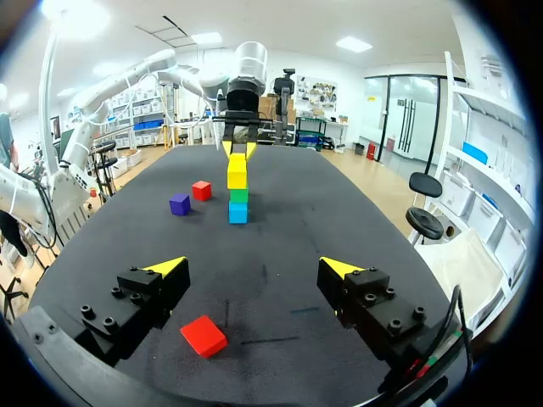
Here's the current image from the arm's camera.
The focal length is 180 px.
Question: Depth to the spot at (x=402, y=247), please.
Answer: 0.250 metres

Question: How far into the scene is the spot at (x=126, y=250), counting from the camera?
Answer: 0.218 metres

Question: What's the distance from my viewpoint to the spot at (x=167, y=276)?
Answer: 0.074 metres

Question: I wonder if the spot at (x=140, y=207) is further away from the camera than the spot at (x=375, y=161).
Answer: no

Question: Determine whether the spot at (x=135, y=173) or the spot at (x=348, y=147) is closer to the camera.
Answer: the spot at (x=135, y=173)

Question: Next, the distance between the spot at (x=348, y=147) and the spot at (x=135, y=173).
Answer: 5.350 metres

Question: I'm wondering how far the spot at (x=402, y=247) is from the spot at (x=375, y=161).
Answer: 4.700 metres

